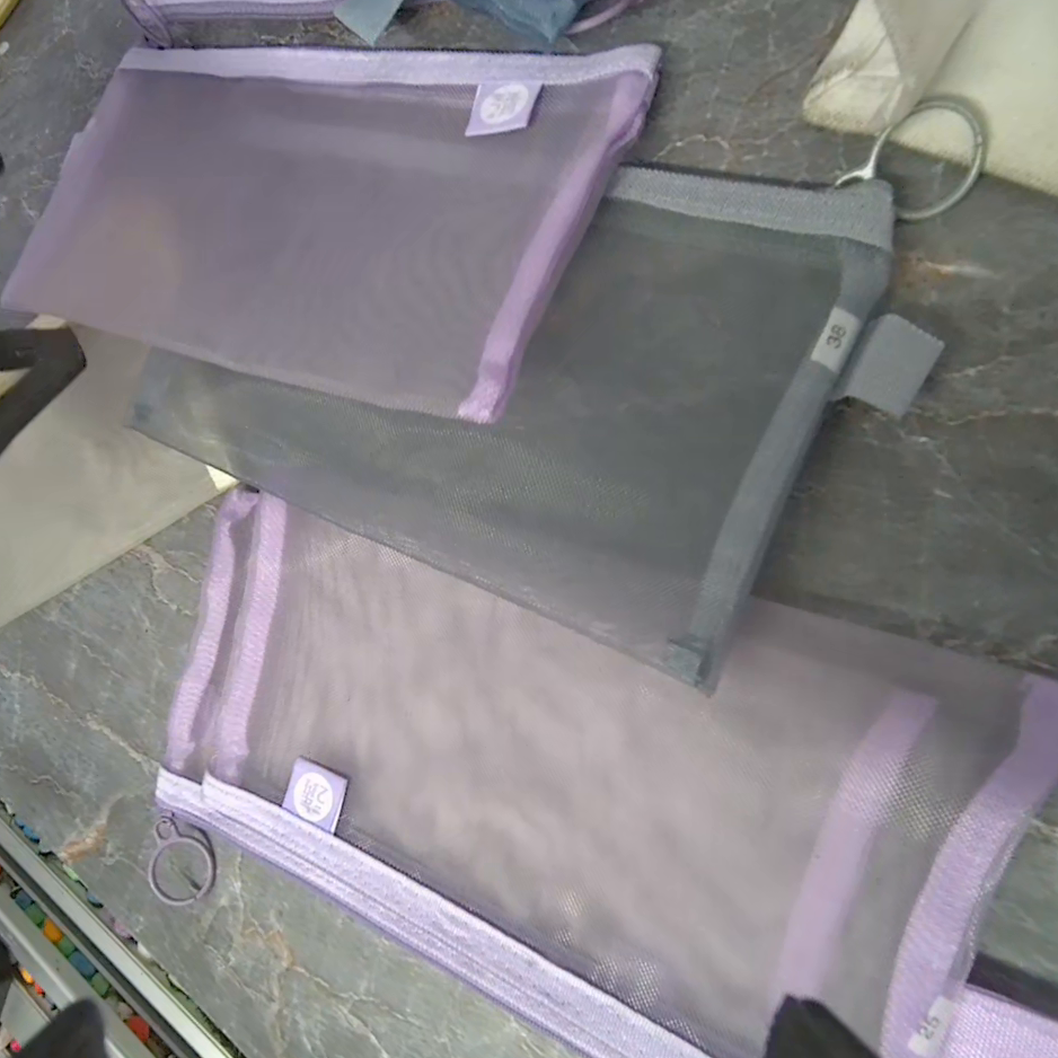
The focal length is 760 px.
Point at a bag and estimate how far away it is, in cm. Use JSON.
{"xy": [651, 855], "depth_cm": 20.6}
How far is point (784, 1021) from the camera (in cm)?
9.2
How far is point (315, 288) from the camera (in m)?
0.215
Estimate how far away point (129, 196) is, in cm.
27.1
